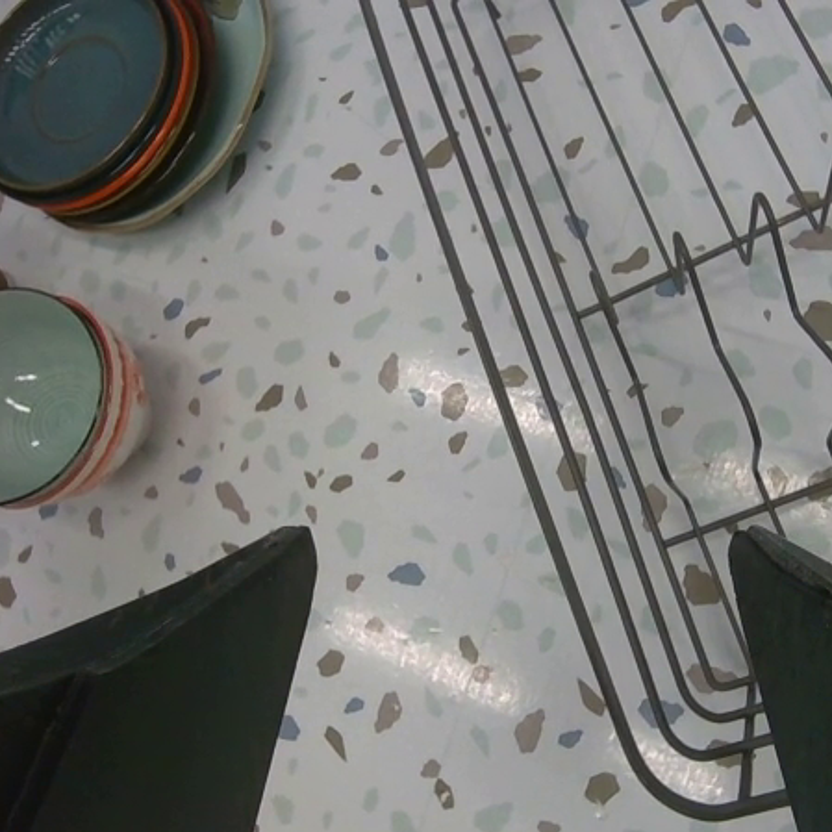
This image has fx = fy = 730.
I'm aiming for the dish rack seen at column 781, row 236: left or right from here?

Right

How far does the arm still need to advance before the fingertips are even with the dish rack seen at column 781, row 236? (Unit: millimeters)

203 mm

